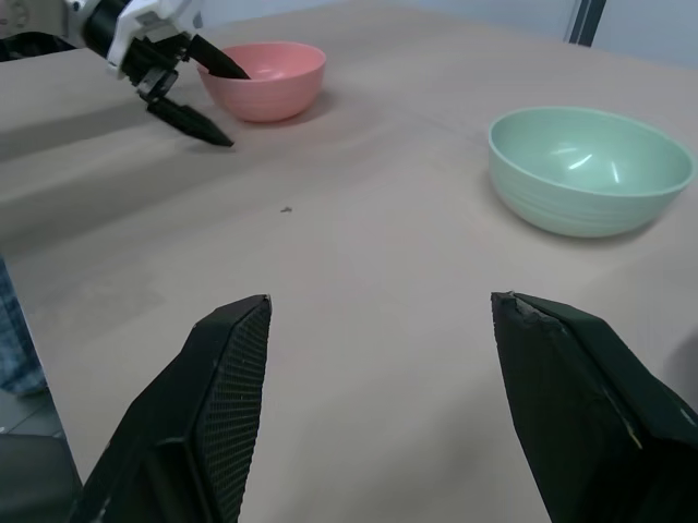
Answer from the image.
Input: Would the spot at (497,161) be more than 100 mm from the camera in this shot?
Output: Yes
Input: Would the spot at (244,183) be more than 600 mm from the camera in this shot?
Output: No
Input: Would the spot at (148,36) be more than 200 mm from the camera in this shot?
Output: Yes
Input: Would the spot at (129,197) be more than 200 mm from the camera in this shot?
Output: Yes
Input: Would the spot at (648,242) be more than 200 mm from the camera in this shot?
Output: Yes
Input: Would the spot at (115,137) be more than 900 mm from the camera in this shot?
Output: No
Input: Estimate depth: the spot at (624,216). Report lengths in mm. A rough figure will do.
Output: 252 mm
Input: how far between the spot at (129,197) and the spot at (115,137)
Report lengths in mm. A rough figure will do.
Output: 114 mm
